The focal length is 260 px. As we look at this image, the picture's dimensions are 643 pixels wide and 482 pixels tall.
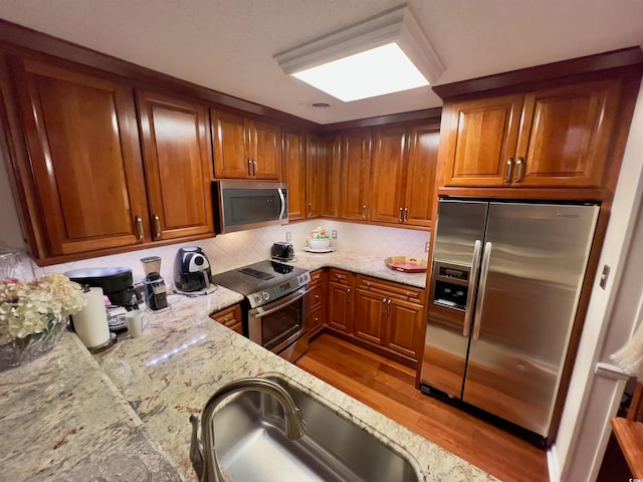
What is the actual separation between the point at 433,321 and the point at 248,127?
2095 millimetres

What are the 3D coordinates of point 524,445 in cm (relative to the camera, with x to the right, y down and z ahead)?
(137, 137, 174)

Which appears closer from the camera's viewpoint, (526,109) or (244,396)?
(244,396)

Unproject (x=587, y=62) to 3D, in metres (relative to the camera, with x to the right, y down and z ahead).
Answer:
(1.30, -0.88, 1.27)

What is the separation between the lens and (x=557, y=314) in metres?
1.54

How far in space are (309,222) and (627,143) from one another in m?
2.67

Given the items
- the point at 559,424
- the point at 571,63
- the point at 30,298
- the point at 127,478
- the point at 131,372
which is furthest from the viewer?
the point at 559,424

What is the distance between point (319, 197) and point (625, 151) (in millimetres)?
2246

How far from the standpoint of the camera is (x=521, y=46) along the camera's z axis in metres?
1.19

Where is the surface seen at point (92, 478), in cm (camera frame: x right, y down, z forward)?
(-48, 49, 54)

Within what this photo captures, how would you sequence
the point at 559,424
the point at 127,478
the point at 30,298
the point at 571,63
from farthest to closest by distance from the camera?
the point at 559,424 > the point at 571,63 > the point at 30,298 > the point at 127,478

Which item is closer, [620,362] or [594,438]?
[620,362]

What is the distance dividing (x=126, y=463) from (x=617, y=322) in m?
1.96

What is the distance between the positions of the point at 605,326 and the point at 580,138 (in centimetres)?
98

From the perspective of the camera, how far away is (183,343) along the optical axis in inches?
51.6

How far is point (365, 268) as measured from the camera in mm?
2574

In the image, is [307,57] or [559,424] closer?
[307,57]

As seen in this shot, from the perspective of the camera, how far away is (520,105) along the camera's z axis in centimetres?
152

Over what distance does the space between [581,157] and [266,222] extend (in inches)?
82.2

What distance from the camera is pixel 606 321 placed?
4.11ft

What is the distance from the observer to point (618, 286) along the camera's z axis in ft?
3.98

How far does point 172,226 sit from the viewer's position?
1706mm

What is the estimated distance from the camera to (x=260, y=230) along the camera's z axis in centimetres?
272
